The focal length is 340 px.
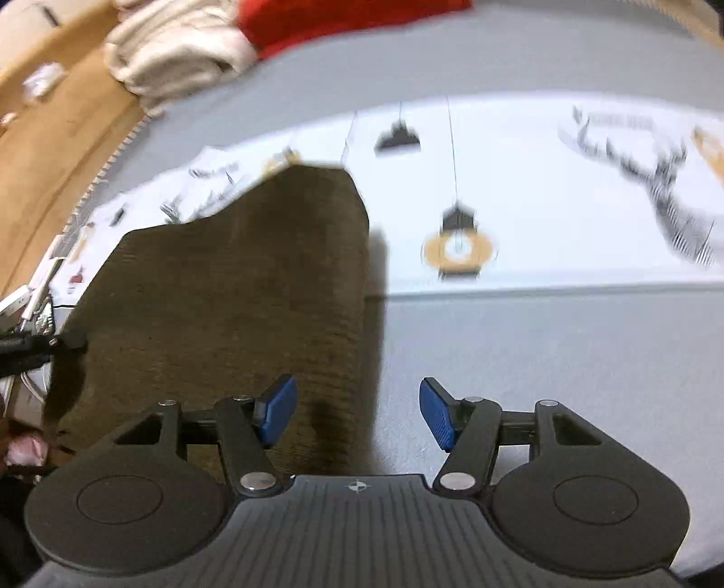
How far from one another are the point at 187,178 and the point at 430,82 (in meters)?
0.494

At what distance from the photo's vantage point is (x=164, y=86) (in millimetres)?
829

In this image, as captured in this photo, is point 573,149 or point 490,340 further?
point 573,149

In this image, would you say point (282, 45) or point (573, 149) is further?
point (282, 45)

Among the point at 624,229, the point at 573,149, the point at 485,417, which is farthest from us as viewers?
the point at 573,149

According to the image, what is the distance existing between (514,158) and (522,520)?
39.4 centimetres

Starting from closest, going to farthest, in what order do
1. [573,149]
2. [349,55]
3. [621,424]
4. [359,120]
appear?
1. [621,424]
2. [573,149]
3. [359,120]
4. [349,55]

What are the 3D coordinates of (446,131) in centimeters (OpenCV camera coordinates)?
(11.8, -23.2, 39.5)

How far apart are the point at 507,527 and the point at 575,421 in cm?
4.7

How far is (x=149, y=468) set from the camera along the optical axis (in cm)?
5.3

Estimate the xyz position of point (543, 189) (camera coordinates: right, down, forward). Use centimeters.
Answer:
(20.0, -12.4, 30.7)

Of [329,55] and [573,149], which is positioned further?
[329,55]

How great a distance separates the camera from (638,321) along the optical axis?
21.0 cm

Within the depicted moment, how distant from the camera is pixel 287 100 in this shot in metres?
0.595

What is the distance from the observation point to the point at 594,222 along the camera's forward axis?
0.270 m

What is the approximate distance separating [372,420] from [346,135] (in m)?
0.404

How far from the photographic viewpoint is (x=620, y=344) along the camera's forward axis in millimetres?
209

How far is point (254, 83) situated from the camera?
72.4 centimetres

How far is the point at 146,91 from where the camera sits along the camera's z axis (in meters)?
0.846

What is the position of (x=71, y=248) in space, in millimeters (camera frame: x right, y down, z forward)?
(-844, -168, 714)

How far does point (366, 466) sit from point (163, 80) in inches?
48.85

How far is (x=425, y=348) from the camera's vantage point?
268 mm

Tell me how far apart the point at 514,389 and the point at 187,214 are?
540 mm
